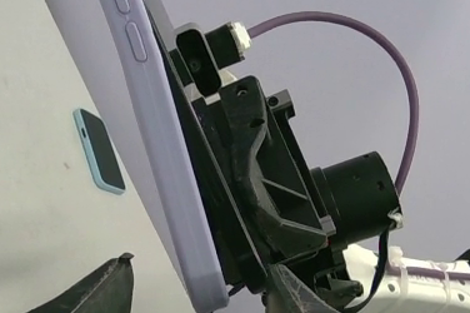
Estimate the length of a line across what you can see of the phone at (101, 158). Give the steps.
Actual size ≈ 15.1 cm
Edge pixels: (86, 111), (113, 193)
Size in pixels = √((113 − 86)² + (193 − 111)²) = 86 px
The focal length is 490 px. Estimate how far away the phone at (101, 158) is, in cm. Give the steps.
Distance = focal length × actual size ÷ size in pixels = 490 × 15.1 ÷ 86 = 86.0 cm
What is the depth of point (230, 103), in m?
0.255
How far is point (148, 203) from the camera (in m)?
0.920
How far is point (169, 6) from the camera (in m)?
0.897
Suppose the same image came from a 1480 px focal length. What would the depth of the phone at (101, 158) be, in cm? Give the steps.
Distance = focal length × actual size ÷ size in pixels = 1480 × 15.1 ÷ 86 = 259.9 cm
